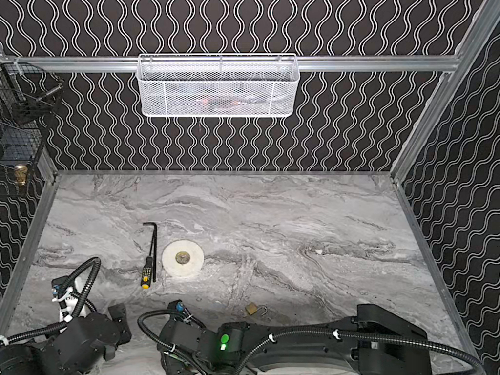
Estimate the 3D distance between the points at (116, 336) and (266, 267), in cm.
56.1
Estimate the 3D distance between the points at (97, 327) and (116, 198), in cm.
69.5
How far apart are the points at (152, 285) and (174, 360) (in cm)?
36.4
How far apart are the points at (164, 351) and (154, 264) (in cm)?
41.2
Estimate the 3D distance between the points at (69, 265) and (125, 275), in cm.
16.0
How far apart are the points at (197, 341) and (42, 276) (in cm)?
56.5
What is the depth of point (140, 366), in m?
0.839
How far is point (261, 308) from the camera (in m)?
0.921
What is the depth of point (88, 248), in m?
1.043
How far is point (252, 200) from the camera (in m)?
1.153
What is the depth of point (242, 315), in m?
0.911
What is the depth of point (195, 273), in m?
0.981
